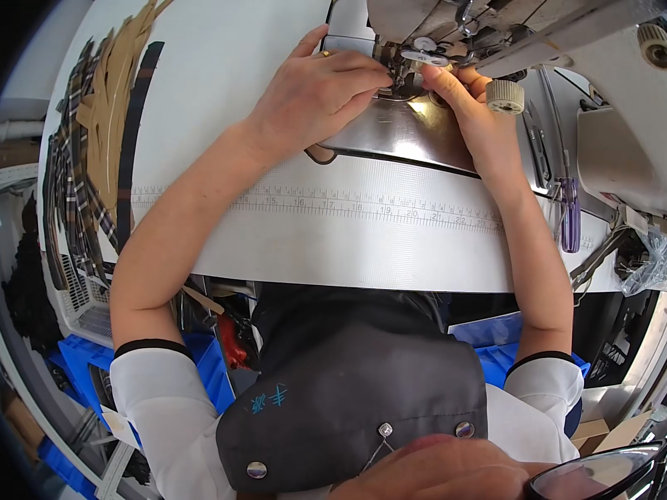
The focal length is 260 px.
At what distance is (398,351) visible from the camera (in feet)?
0.619

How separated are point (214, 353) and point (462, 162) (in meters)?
0.604

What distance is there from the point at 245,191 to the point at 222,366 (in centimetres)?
52.2

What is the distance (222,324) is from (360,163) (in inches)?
32.58

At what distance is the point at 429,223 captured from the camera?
22.8 cm

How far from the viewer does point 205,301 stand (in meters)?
0.518

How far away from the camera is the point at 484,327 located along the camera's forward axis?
57.7 centimetres

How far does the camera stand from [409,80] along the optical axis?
0.619ft

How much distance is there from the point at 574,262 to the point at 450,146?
26.1 centimetres

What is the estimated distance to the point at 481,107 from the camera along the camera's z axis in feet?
0.461

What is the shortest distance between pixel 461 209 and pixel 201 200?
23.0 cm

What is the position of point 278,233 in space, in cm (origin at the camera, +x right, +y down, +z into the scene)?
(-5.0, -1.5, 22.7)

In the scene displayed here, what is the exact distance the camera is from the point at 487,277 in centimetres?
24.2

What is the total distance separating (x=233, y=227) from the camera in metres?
0.225

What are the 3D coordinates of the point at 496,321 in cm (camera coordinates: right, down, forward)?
(42.9, 19.1, 56.6)

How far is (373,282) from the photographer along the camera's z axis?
0.790 feet

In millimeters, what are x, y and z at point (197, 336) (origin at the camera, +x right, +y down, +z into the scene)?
(-320, 195, 514)
